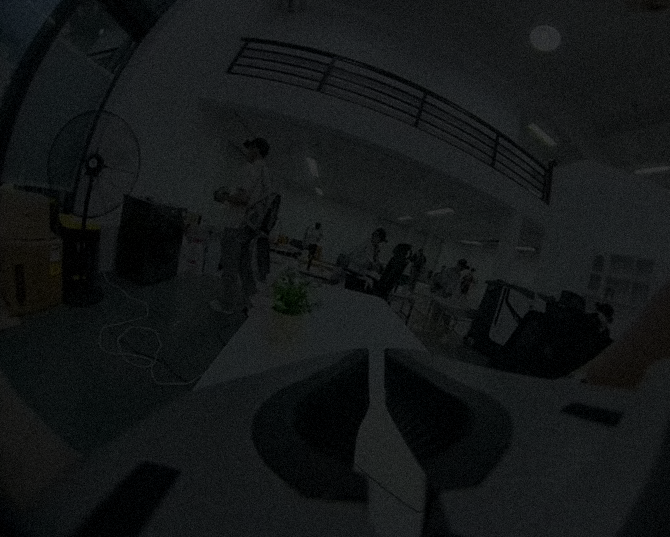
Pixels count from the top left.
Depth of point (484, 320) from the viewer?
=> about 2.39 metres
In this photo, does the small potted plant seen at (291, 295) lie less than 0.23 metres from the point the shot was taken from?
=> no
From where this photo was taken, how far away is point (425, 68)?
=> about 2.24 metres
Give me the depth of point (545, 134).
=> about 2.50 metres
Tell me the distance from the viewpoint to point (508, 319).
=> about 2.08 metres
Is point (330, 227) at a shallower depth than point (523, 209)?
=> no
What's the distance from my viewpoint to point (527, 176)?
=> about 2.55 metres
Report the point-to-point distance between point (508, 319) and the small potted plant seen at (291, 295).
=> about 2.92 metres
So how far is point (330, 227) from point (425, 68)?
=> about 4.70 metres
